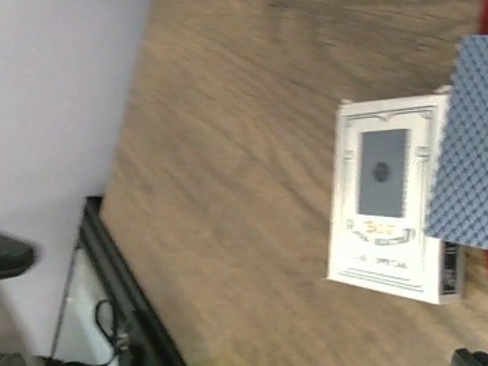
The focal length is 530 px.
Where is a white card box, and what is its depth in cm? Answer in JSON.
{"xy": [387, 151], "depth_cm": 24.5}
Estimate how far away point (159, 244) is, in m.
0.486
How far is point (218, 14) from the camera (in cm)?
41.6
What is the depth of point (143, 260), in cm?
51.3
